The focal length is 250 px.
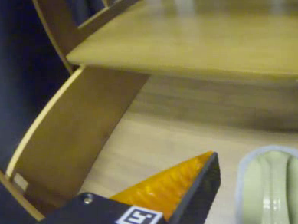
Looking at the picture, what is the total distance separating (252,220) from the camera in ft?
0.663

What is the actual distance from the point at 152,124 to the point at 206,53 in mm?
162

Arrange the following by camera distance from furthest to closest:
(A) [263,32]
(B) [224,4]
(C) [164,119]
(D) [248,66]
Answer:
(C) [164,119]
(B) [224,4]
(A) [263,32]
(D) [248,66]

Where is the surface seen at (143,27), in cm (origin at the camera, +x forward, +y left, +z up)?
(28.9, 1.2, 11.1)

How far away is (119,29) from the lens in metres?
0.308

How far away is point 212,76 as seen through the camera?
0.193 metres

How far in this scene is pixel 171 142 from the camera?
31.2 cm

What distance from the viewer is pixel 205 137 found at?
0.296m

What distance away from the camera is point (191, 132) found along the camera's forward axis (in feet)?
1.019

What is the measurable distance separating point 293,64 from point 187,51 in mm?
97

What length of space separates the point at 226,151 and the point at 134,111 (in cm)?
15.4

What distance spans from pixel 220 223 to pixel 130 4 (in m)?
0.352

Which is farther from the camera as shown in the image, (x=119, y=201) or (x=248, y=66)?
(x=248, y=66)

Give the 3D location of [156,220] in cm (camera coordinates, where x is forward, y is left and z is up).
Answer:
(8.8, 0.3, -4.6)

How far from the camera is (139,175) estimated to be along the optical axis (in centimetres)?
29.9

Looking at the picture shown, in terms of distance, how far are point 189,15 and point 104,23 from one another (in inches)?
5.08

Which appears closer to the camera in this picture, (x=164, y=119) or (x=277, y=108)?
(x=277, y=108)

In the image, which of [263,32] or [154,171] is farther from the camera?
[154,171]

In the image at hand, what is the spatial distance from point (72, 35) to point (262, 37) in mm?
231

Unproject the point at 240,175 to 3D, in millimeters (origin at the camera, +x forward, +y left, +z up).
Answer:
(238, -86, -75)

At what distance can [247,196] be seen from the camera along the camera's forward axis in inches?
8.60

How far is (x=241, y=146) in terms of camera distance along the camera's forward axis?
26.8 cm

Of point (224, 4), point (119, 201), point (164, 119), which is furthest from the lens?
point (164, 119)
